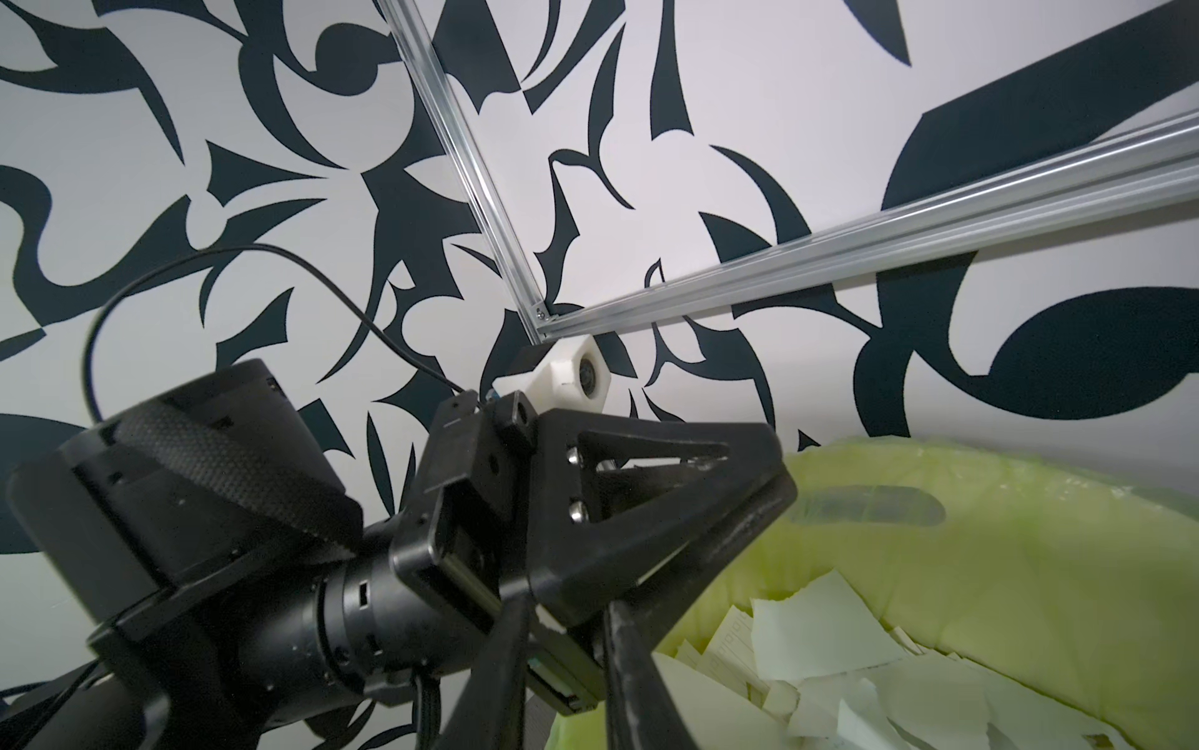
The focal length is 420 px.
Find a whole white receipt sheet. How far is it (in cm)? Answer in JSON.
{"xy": [818, 634], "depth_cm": 26.9}
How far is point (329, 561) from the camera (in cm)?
14.3
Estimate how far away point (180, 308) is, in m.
0.43
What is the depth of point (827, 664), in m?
0.26
